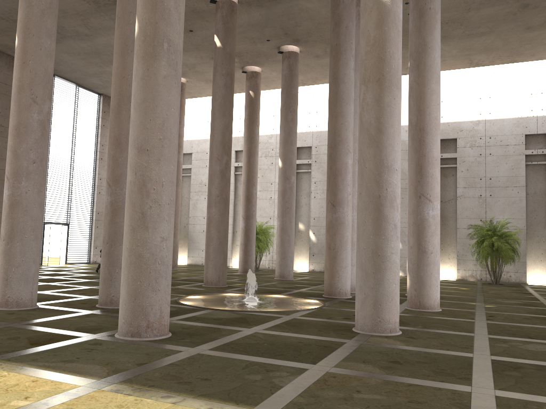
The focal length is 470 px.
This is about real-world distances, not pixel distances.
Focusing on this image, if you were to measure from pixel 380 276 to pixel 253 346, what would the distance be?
2.71 metres

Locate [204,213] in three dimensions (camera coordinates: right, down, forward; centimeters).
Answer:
(-442, 57, 3047)

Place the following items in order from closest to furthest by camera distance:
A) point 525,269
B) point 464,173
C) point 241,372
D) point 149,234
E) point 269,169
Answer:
point 241,372 < point 149,234 < point 525,269 < point 464,173 < point 269,169

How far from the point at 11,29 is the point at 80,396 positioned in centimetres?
2093

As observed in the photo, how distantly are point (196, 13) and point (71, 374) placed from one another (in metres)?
16.4

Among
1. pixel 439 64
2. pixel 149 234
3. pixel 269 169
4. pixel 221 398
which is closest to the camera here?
pixel 221 398

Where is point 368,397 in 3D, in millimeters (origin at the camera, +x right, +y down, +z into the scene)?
(987, 1988, 4878)

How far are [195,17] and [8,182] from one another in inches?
459

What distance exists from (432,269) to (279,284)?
7359 millimetres

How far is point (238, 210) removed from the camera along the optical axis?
2974 cm

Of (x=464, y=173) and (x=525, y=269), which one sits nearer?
(x=525, y=269)

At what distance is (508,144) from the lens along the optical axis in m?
23.8

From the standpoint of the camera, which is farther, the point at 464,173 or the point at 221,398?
the point at 464,173

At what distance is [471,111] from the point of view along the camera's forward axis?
968 inches

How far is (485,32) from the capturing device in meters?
19.5

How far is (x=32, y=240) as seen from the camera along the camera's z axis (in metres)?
10.1

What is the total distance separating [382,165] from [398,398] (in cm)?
465

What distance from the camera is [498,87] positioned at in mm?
24177

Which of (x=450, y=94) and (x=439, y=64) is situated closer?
(x=439, y=64)

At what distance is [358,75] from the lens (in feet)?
53.8

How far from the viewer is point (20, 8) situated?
1042 centimetres

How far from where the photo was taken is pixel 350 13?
14.8 meters

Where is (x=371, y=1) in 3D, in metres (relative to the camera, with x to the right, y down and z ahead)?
(1.86, -3.85, 8.94)
